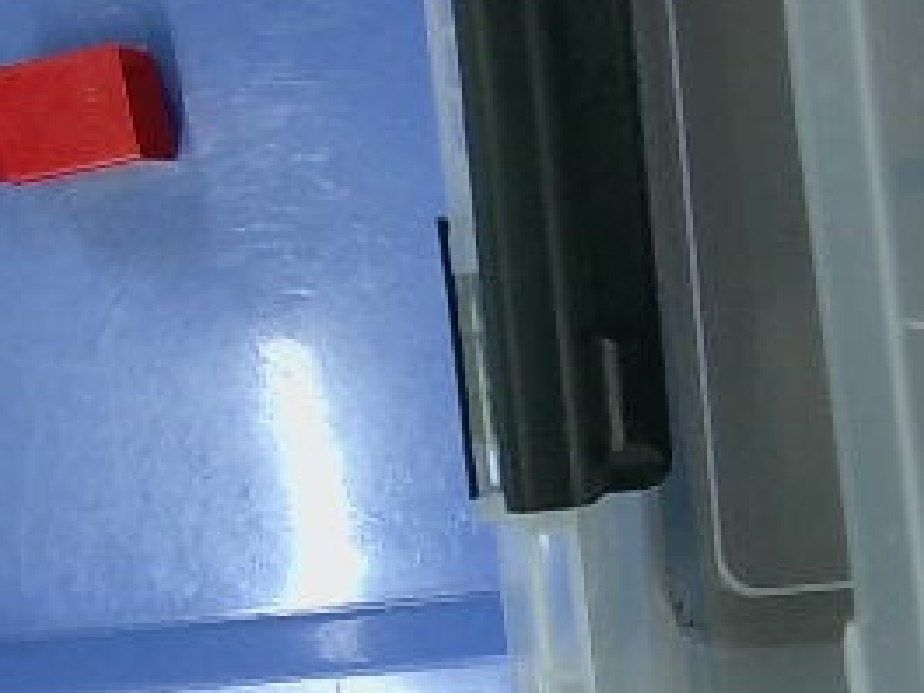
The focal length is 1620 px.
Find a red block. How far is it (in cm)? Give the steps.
Location: (75, 113)
Edges: (45, 62), (63, 172)
Apparent size = √((63 - 45)² + (172 - 62)²) = 111 px
Actual size ≈ 3.0 cm
Depth = focal length × actual size / apparent size = 1620 × 3.0 / 111 = 43.8 cm
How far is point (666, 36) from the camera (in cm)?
44.8
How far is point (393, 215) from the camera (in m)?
0.463
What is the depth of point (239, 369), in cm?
47.1
